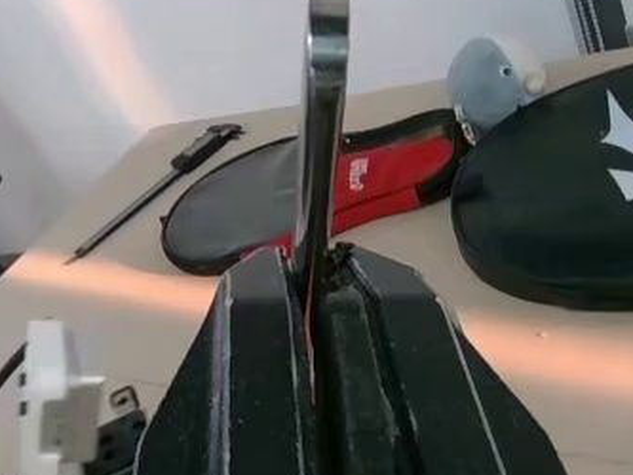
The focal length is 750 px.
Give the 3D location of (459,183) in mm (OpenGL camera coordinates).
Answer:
(97, 38, -527)

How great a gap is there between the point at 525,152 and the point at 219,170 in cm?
32.7

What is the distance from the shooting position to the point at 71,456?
0.30 metres

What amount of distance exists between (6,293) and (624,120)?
2.028 ft

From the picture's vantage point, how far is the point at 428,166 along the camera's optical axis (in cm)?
56.3

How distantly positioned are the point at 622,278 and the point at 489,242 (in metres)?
0.09

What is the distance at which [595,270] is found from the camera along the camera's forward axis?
16.29 inches

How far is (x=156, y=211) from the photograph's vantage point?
0.78 m

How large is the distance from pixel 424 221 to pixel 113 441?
0.989ft

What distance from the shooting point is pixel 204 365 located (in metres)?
0.07

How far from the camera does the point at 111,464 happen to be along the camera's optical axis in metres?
0.32

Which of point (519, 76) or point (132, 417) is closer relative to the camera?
point (132, 417)

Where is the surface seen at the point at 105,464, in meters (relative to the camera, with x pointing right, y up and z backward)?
(-0.091, -0.098, -0.314)

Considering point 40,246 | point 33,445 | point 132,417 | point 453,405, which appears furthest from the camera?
point 40,246

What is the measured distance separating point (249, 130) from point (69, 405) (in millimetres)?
572

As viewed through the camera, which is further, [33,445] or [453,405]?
[33,445]

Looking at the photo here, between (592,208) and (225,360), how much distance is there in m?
0.41

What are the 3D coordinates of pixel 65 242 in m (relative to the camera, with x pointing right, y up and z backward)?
(-0.283, -0.005, -0.816)

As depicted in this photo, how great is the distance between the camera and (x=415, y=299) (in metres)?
0.08

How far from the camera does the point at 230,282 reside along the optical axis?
7.9 centimetres

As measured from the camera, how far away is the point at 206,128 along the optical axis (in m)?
0.89

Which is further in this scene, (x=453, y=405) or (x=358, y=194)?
(x=358, y=194)

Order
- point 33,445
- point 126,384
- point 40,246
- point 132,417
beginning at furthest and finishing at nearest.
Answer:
1. point 40,246
2. point 126,384
3. point 132,417
4. point 33,445
